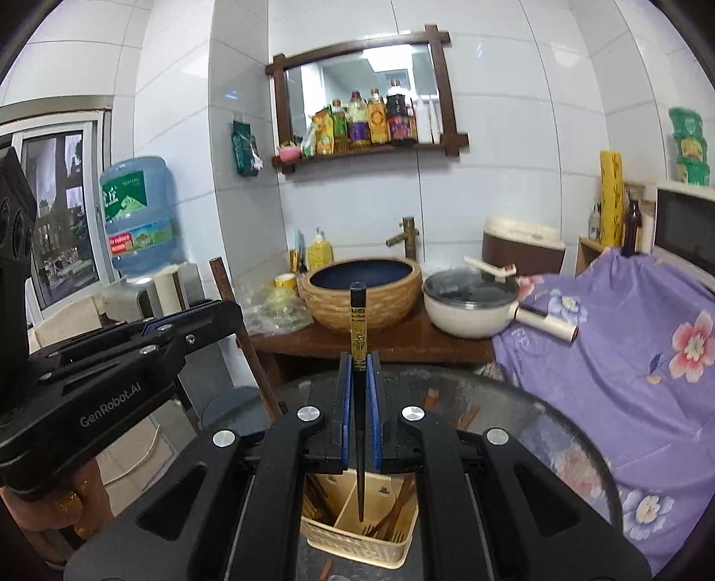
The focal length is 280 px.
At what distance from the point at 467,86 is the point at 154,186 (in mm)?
1178

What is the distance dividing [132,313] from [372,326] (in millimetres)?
753

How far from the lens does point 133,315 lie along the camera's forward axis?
64.1cm

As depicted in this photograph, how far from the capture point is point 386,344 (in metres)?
0.740

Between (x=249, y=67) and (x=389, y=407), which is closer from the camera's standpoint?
(x=389, y=407)

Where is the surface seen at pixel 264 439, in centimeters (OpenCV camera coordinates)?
(-2.6, 4.3, 6.7)

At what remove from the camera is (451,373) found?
587 mm

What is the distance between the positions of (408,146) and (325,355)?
0.744 m

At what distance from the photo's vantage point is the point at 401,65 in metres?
0.821

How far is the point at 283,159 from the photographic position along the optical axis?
0.972m

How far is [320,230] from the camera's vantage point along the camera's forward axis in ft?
3.608

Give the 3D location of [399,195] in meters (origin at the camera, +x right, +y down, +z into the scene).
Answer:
(0.165, -0.357, 1.016)

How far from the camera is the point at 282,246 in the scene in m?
1.158

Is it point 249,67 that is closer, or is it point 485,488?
point 485,488

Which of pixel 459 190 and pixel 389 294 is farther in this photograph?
pixel 459 190

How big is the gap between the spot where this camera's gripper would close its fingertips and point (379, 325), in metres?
0.658

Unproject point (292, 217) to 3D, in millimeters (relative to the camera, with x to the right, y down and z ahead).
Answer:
(-281, -307, 1154)

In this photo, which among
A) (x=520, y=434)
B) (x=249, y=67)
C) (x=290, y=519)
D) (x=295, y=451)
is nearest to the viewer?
(x=290, y=519)

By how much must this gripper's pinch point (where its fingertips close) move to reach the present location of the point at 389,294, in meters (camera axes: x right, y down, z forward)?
(0.084, -0.020, 0.607)

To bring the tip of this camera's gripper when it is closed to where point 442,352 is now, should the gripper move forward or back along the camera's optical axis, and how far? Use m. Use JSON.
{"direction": "forward", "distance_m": 0.542}

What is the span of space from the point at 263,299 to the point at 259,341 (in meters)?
0.149

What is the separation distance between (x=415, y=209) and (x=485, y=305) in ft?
1.743

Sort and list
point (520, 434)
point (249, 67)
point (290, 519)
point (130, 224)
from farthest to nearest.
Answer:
point (249, 67)
point (130, 224)
point (520, 434)
point (290, 519)

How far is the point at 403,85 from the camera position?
2.803ft

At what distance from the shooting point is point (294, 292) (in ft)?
3.163

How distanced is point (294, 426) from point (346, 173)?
108.2 centimetres

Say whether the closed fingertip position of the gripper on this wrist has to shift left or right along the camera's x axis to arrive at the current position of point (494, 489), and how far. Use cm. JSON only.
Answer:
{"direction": "right", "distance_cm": 3.4}
